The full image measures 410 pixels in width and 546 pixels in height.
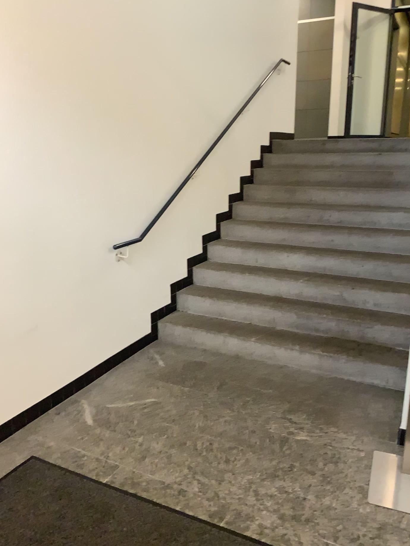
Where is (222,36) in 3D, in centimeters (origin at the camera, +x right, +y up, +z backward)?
(16, 222, -445)

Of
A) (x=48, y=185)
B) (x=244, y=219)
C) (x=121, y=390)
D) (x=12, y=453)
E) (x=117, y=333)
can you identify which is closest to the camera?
(x=12, y=453)

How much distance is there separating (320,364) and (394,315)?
0.69 m

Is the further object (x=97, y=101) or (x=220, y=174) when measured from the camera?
(x=220, y=174)

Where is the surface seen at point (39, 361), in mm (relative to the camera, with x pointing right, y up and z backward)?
(-956, -515, -2750)

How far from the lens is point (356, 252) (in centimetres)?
406

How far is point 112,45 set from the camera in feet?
9.85

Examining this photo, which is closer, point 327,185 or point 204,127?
point 204,127

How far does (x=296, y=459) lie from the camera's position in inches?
93.6

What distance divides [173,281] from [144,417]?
1.56 m

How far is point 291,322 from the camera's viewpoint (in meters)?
3.64

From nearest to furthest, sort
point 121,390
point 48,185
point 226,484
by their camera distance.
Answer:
point 226,484, point 48,185, point 121,390

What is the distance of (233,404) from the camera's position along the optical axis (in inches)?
114

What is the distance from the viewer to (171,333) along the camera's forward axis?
3783mm

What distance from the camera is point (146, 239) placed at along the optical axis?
360cm

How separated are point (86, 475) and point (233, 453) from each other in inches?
28.8

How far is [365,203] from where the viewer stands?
4593mm

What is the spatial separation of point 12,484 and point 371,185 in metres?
4.18

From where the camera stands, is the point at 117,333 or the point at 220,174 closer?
the point at 117,333

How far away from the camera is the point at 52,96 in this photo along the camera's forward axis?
2604 millimetres

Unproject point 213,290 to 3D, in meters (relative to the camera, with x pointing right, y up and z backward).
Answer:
(0.07, -0.15, -4.08)

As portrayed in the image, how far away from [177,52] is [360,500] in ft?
10.8

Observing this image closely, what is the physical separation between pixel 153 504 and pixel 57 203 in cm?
167
